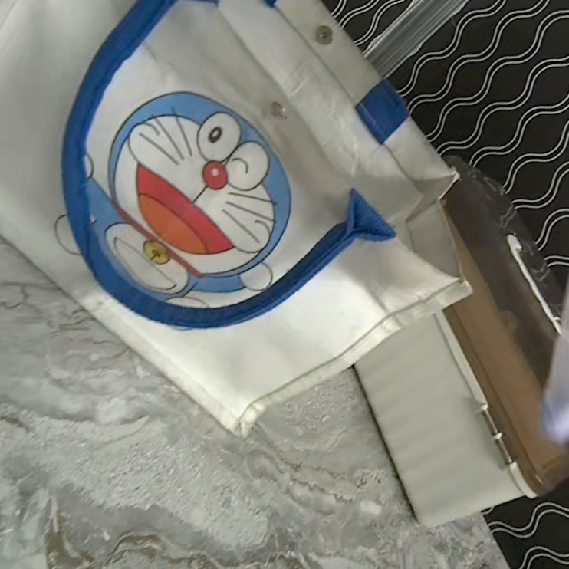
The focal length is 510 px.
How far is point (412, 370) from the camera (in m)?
0.474
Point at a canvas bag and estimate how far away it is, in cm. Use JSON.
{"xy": [162, 103], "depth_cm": 30.4}
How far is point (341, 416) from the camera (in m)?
0.502
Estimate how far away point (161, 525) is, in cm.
32.6
